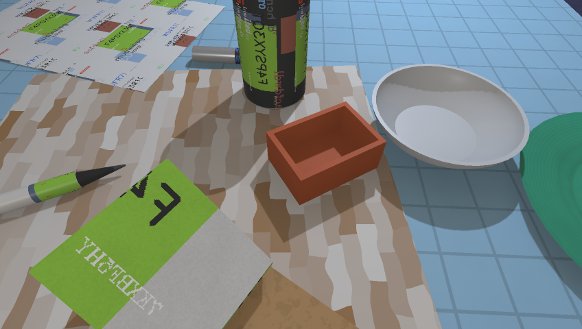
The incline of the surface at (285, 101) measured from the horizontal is 90 deg.
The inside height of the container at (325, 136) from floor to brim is 3.0 cm.
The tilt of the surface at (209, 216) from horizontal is 33 deg.
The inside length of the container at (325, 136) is 7.2 cm.
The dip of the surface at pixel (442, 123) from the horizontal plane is 0 deg.
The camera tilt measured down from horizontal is 51 deg.
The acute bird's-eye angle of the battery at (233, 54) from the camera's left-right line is 4 deg.
